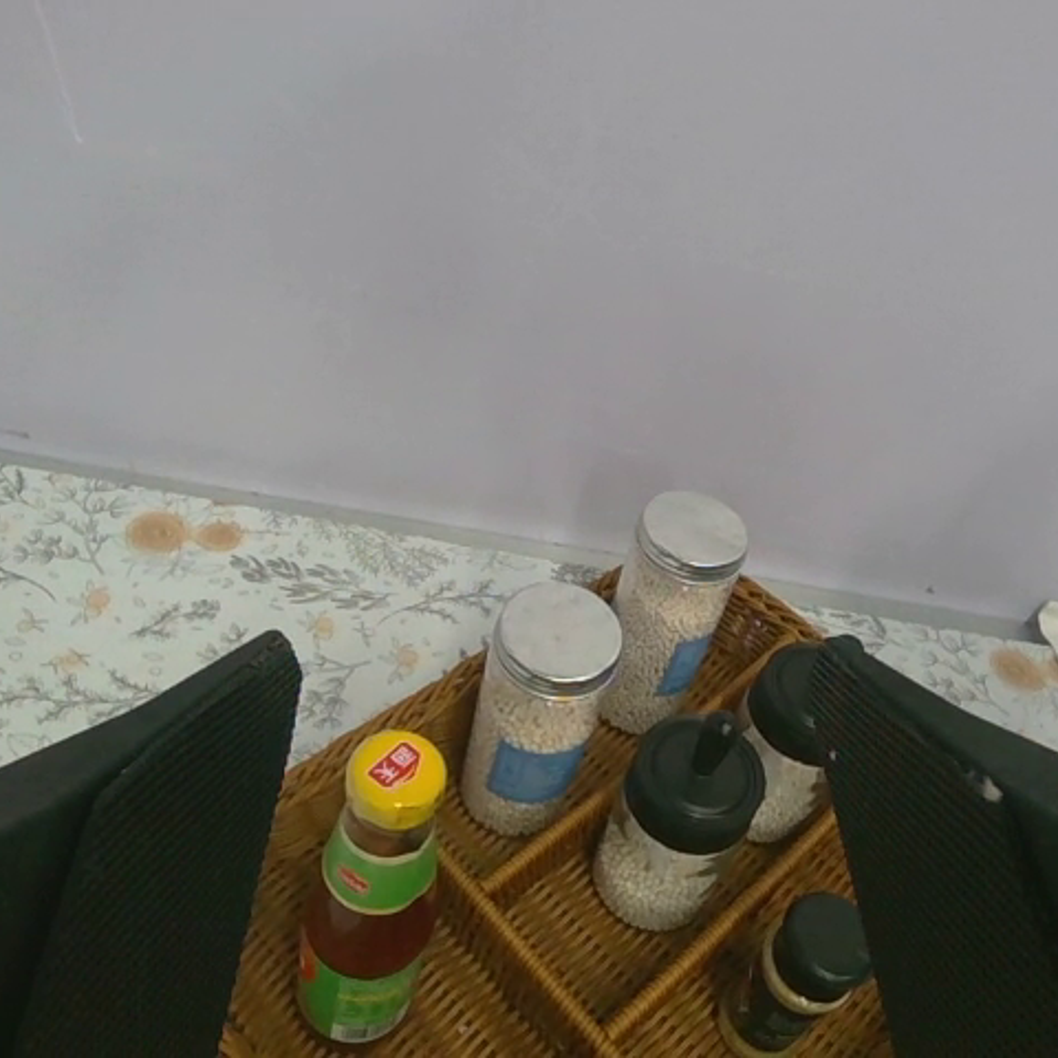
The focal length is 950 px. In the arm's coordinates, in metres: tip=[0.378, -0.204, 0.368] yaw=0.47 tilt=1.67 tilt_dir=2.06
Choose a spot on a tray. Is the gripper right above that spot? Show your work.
Tray: pixel (549, 981)
Going straight down, the gripper lands: below the picture
Offset right in the picture ≈ 0.051 m
Offset up in the picture ≈ 0.066 m
Picture right, in the arm's axes = (cos(yaw), sin(yaw)) = (cos(0.47), sin(0.47)) = (0.892, 0.453)
Picture up, in the arm's axes = (-sin(yaw), cos(yaw)) = (-0.453, 0.892)
Move = offset right · picture right + offset up · picture up = 0.051 · (0.892, 0.453) + 0.066 · (-0.453, 0.892) = (0.016, 0.082) m
New position = tip + move = (0.378, -0.204) + (0.016, 0.082) = (0.394, -0.122) m
Distance to move = √(0.016² + 0.082²) = 0.084 m
Lined up (within 0.02 m)? 0.084 ≥ 0.02, so no
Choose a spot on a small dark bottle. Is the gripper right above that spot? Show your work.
Small dark bottle: pixel (810, 970)
Going straight down, the gripper lands: below the picture
Offset right in the picture ≈ 0.152 m
Offset up in the picture ≈ 0.060 m
Picture right, in the arm's axes = (cos(yaw), sin(yaw)) = (cos(0.47), sin(0.47)) = (0.892, 0.453)
Picture up, in the arm's axes = (-sin(yaw), cos(yaw)) = (-0.453, 0.892)
Move = offset right · picture right + offset up · picture up = 0.152 · (0.892, 0.453) + 0.060 · (-0.453, 0.892) = (0.108, 0.122) m
New position = tip + move = (0.378, -0.204) + (0.108, 0.122) = (0.486, -0.082) m
Distance to move = √(0.108² + 0.122²) = 0.163 m
Lined up (within 0.02 m)? 0.163 ≥ 0.02, so no
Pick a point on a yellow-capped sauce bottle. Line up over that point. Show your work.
Yellow-capped sauce bottle: pixel (369, 924)
Going straight down, the gripper lands: below the picture
Offset right in the picture ≈ -0.028 m
Offset up in the picture ≈ 0.056 m
Picture right, in the arm's axes = (cos(yaw), sin(yaw)) = (cos(0.47), sin(0.47)) = (0.892, 0.453)
Picture up, in the arm's axes = (-sin(yaw), cos(yaw)) = (-0.453, 0.892)
Move = offset right · picture right + offset up · picture up = -0.028 · (0.892, 0.453) + 0.056 · (-0.453, 0.892) = (-0.050, 0.037) m
New position = tip + move = (0.378, -0.204) + (-0.050, 0.037) = (0.328, -0.167) m
Distance to move = √((-0.050)² + 0.037²) = 0.062 m
Lined up before the move (within 0.02 m)? 0.062 ≥ 0.02, so no
